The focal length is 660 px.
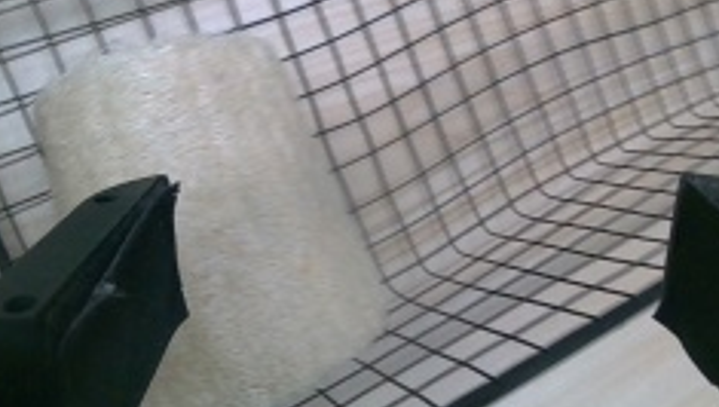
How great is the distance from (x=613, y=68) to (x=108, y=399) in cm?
22.5

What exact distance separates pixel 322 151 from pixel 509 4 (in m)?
0.088

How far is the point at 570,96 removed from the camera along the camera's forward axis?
241 mm

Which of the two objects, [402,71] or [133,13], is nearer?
[133,13]

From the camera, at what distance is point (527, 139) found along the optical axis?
0.766 feet

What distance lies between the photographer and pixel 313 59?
20.5 cm

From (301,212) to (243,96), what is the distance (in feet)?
0.089

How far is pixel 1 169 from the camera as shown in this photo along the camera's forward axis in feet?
0.566

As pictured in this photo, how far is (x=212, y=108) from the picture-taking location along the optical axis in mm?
134

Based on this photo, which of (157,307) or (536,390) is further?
(536,390)

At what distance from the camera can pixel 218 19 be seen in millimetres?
193

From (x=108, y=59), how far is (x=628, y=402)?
8.69 inches

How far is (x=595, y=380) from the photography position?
24.7cm

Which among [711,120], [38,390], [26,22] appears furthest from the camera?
[711,120]

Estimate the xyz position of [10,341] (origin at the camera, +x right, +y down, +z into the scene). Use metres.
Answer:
(-0.032, 0.013, 0.061)

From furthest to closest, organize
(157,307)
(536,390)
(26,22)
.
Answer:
1. (536,390)
2. (26,22)
3. (157,307)

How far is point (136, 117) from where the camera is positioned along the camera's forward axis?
129mm

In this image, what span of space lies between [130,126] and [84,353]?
70 millimetres

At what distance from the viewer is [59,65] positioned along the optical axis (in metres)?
0.177

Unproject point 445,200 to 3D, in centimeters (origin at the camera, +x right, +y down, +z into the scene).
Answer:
(2.9, -0.1, 22.2)

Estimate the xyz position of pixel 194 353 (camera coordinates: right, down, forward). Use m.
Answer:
(-0.032, 0.029, 0.130)

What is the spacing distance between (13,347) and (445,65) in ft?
0.595

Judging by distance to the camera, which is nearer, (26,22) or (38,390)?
(38,390)
